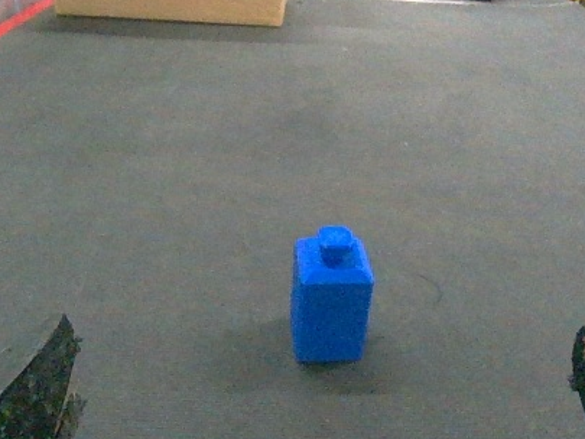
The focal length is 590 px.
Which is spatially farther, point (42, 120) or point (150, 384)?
point (42, 120)

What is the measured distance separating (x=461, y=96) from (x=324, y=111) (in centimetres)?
22.9

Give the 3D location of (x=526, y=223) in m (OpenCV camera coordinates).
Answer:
(0.221, 0.003, 0.558)

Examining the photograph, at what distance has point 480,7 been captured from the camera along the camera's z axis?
1.436m

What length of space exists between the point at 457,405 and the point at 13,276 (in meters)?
0.337

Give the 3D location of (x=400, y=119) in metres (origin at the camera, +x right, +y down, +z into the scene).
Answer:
(0.142, -0.133, 0.772)

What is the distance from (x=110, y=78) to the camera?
0.853 m

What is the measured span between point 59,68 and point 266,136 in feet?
1.298

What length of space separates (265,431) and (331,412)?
0.140 feet

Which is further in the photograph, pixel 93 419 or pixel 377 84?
pixel 377 84

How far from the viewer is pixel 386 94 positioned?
2.805ft

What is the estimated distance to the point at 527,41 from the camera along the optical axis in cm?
117.5

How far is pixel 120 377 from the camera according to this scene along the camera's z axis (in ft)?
1.213

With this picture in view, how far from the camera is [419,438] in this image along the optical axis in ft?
1.131

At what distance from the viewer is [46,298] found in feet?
1.409

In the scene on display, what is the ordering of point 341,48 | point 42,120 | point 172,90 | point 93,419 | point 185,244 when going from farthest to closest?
point 341,48 > point 172,90 > point 42,120 > point 185,244 > point 93,419

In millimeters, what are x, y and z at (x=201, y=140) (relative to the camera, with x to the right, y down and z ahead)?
(-107, -92, 679)

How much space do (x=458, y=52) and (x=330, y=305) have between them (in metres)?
0.849

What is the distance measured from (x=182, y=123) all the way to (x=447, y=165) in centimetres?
32.3

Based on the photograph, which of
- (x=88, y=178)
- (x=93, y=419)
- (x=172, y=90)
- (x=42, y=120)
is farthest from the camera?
(x=172, y=90)

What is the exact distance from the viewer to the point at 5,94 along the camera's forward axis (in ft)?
2.565

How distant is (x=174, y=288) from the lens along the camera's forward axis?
0.447 meters

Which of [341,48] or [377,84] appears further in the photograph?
[341,48]
